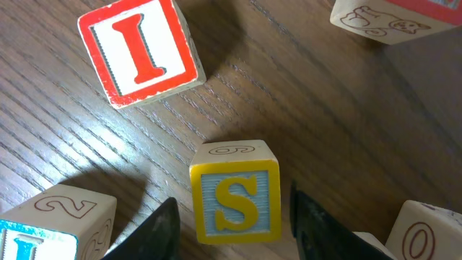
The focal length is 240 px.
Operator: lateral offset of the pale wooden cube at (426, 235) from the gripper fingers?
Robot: Right 8.3 cm
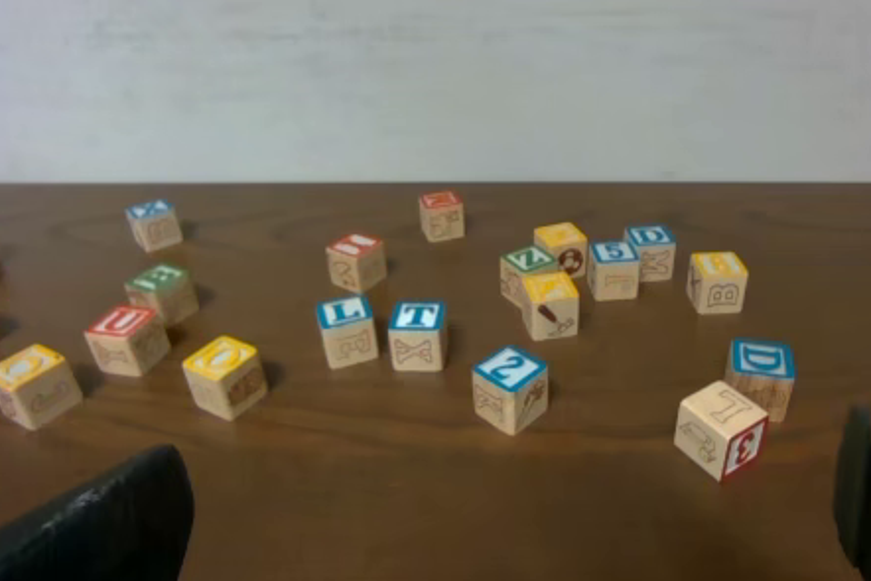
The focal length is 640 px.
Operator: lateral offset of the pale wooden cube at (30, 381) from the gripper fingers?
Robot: Left 25.7 cm
